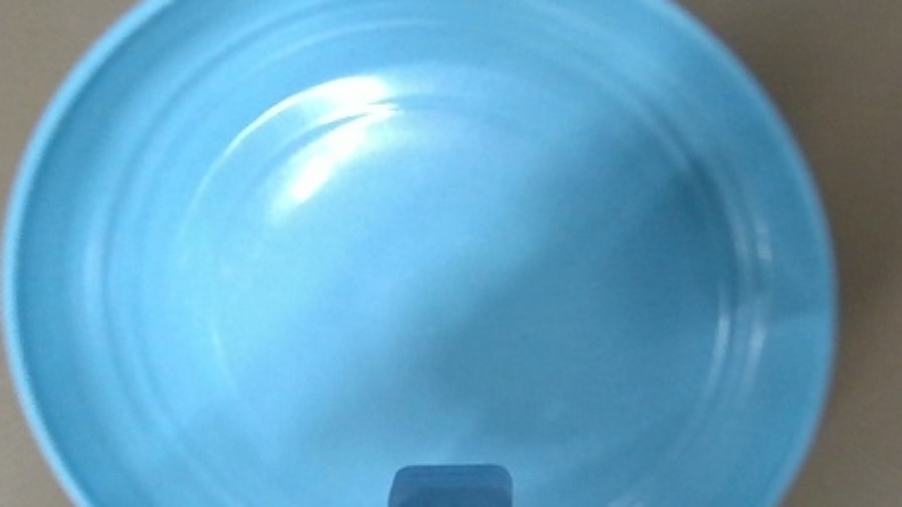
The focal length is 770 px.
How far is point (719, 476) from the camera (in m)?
0.201
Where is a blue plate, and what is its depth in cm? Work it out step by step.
Position in the image: (399, 194)
Opposite edges: (2, 281), (831, 264)
Apparent size = sqrt((831 - 2)^2 + (281 - 264)^2) = 829 px
Actual size ≈ 19.0 cm
Depth = focal length * actual size / apparent size = 770 * 19.0 / 829 = 17.6 cm
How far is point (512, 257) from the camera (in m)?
0.189
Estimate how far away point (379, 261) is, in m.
0.189
